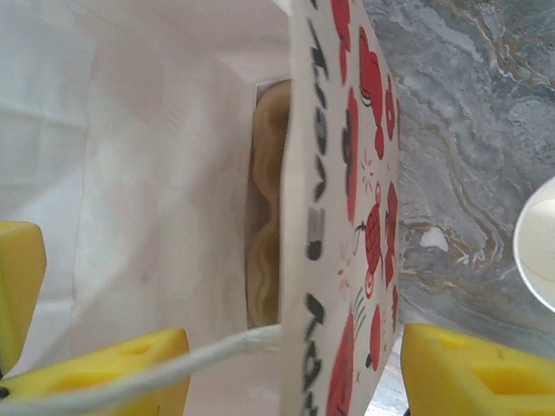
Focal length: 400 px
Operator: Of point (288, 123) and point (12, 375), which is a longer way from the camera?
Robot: Between point (288, 123) and point (12, 375), the more distant from the lens is point (288, 123).
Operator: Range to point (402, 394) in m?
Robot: The image puts point (402, 394) at a depth of 0.322 m.
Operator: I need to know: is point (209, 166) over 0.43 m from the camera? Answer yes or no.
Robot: No
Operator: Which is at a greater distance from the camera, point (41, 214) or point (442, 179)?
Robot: Between point (41, 214) and point (442, 179), the object deeper in the scene is point (442, 179).
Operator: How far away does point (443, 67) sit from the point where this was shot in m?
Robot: In camera coordinates, point (443, 67) has a depth of 0.319 m.
